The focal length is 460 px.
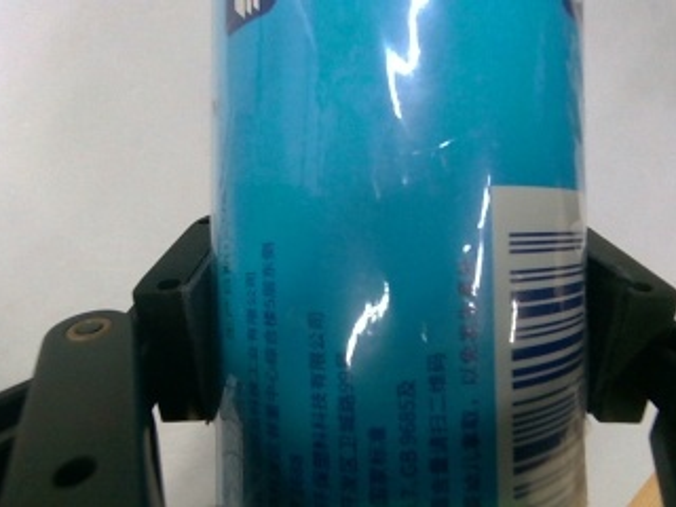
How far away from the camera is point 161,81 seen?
17.3 centimetres

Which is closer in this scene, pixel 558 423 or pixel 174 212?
pixel 558 423

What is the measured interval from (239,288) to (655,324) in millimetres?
70

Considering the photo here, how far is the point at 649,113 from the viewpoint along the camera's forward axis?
0.18 metres

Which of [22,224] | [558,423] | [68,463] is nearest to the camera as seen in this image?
[68,463]

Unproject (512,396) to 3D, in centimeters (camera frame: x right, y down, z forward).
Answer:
(2.6, 2.1, 6.8)

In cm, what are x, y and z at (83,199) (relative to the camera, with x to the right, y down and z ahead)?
(-9.4, -2.0, 17.3)

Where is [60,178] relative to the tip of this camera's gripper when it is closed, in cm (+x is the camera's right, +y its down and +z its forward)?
(-11.1, -2.3, 6.5)

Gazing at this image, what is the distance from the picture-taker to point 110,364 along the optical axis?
0.219 feet

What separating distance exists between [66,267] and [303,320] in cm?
14.2

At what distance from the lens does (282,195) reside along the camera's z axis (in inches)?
2.71

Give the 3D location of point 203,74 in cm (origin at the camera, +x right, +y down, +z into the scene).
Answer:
(-5.0, -6.7, 17.3)

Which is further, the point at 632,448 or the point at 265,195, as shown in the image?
the point at 632,448

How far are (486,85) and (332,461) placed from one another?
5.8 centimetres

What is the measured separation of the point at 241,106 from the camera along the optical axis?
7.3 centimetres

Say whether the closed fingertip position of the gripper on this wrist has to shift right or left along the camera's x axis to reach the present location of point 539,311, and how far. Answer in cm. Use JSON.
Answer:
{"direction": "right", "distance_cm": 2.2}

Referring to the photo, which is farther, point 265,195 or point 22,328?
point 22,328

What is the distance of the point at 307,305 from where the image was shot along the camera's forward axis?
67mm

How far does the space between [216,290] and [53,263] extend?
12.0cm

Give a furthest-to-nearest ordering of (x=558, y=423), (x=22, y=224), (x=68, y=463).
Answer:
1. (x=22, y=224)
2. (x=558, y=423)
3. (x=68, y=463)

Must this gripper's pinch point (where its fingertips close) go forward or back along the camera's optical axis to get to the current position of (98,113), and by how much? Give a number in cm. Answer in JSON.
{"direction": "forward", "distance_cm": 6.5}

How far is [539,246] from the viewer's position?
0.07 metres

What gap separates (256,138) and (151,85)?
125mm

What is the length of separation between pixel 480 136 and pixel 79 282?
0.16m

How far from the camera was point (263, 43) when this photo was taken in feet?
0.23

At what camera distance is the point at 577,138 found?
76 mm

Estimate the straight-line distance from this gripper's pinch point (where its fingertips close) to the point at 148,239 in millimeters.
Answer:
104
